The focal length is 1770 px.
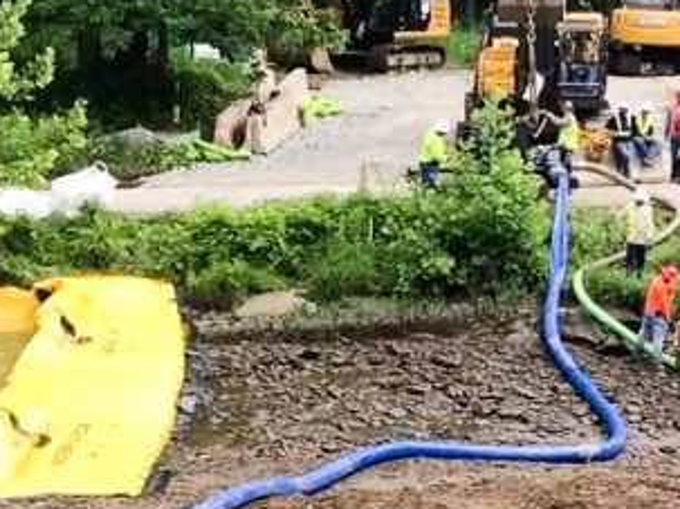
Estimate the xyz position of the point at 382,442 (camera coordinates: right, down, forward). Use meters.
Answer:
(0.43, 1.90, 17.87)

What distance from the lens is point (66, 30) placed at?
2946cm

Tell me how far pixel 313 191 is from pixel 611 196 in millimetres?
4415

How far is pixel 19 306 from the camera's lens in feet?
74.2

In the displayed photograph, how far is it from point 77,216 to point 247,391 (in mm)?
5591

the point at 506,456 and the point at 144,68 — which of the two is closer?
the point at 506,456

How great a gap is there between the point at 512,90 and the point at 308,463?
12107 millimetres

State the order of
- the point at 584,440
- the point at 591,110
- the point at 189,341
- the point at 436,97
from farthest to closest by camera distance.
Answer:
the point at 436,97 → the point at 591,110 → the point at 189,341 → the point at 584,440

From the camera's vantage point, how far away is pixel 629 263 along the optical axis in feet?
73.5

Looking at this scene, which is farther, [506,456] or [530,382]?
[530,382]

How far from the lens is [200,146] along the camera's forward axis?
3070 cm

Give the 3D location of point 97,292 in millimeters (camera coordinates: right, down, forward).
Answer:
(-2999, 475, 22302)

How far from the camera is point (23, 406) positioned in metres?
17.6

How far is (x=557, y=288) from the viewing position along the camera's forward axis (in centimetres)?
2161

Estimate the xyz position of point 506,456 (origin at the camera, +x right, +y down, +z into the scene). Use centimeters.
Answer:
(156, 190, 1658)

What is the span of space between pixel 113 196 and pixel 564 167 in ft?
21.1

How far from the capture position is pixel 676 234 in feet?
78.1

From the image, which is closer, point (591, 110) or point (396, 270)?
point (396, 270)

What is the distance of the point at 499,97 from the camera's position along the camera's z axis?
2488 centimetres

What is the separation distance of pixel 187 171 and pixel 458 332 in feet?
28.7

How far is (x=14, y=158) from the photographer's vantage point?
878 inches

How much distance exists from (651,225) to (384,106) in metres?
15.1

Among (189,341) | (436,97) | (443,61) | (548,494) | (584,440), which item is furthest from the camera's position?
(443,61)
